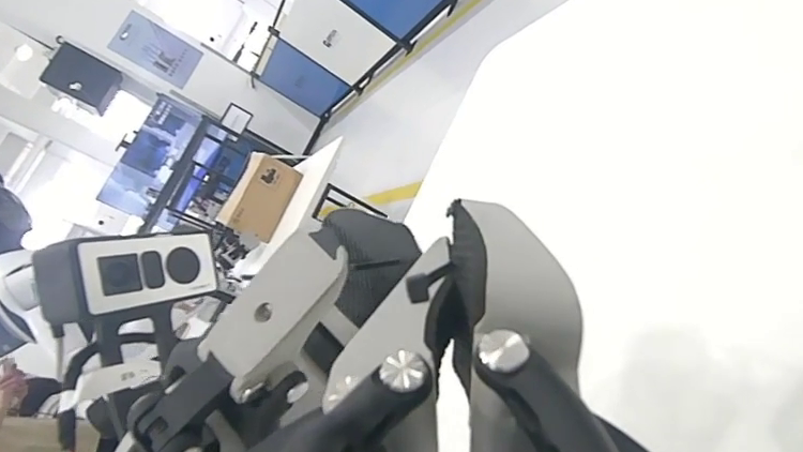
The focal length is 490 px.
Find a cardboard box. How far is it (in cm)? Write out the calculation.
Location: (268, 185)
Edge pixels: (240, 235), (281, 160)
Size in the image = √((281 - 240)² + (235 - 160)²) = 85 px
Physical size ≈ 29.6 cm
Distance = focal length · physical size / size in the image = 490 · 29.6 / 85 = 170.6 cm
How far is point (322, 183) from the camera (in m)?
1.533
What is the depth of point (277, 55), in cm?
465.1
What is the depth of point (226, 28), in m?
5.134
